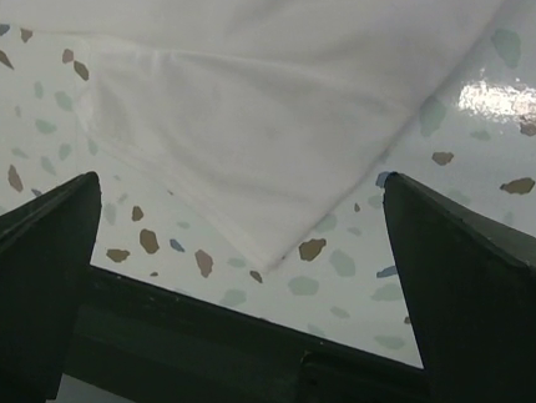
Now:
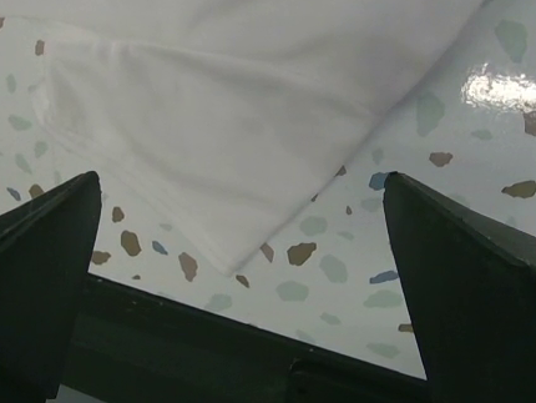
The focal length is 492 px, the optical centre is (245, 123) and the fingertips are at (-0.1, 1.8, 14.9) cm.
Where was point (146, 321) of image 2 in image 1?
[162, 316]
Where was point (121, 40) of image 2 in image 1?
[162, 49]
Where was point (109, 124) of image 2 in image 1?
[150, 129]
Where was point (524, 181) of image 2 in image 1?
[520, 178]
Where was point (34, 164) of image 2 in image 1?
[58, 165]
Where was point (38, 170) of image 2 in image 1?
[61, 171]
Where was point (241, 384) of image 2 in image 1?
[253, 377]
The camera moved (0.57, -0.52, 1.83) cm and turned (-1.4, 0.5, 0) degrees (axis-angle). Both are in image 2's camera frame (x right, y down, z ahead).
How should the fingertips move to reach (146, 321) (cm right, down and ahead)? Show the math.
Match in image 1: (162, 316)
Lens distortion: small
With the camera's turn undone = (162, 316) rotated by (1.4, -0.5, 0) degrees = (158, 303)
Shift in y = 303 − 321 = -18 px
Pixels from centre = 303 − 123 = 180 px
Depth = (focal length × move down − pixels from centre × move ahead) / shift = (492 × (-0.52) − 180 × 1.83) / (-18) = (-255.84 − 329.4) / (-18) = -585.24 / (-18) = 32.5 cm
Right of the camera = (x − centre x) × depth / focal length = (146 − 245) × 32.5 / 492 = -6.5 cm
Down from the camera = (y − centre y) × depth / focal length = (321 − 123) × 32.5 / 492 = 13.1 cm
Offset = (right, down, depth) − fingertips = (-6.5, 13.1, 32.5) − (-0.1, 1.8, 14.9) = (-6.4, 11.3, 17.6) cm
Between the fingers? no
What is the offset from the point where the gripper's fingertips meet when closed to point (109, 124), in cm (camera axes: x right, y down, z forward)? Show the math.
Match in image 1: (150, 129)
Lens distortion: too large to triangulate
Depth by eye ≈ 28.5 cm
Right of the camera = (x − centre x) × depth / focal length = (109 − 245) × 28.5 / 492 = -7.9 cm
Down from the camera = (y − centre y) × depth / focal length = (124 − 123) × 28.5 / 492 = 0.1 cm
Offset = (right, down, depth) − fingertips = (-7.9, 0.1, 28.5) − (-0.1, 1.8, 14.9) = (-7.8, -1.7, 13.6) cm
Between the fingers? no
